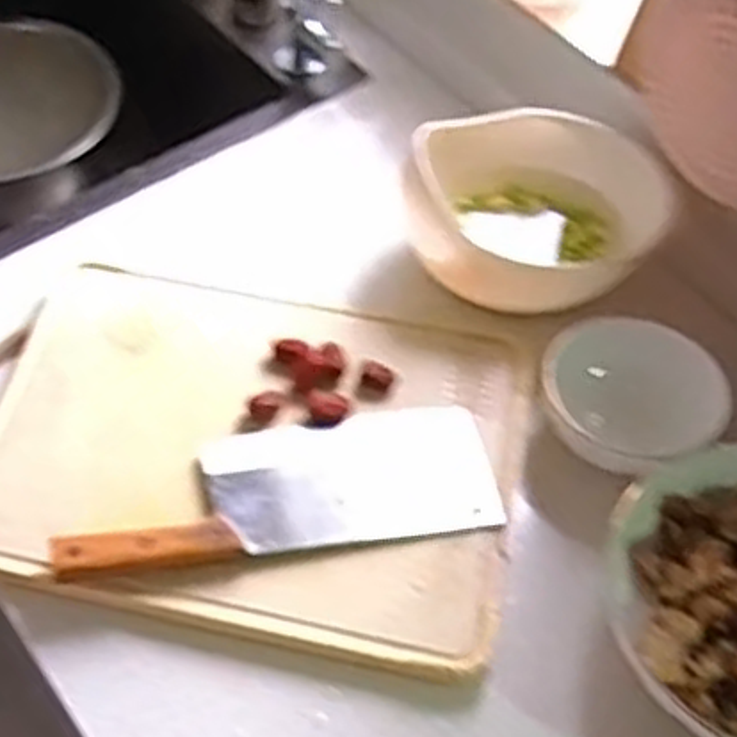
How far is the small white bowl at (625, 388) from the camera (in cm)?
76.3
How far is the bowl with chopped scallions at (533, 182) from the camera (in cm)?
83.0
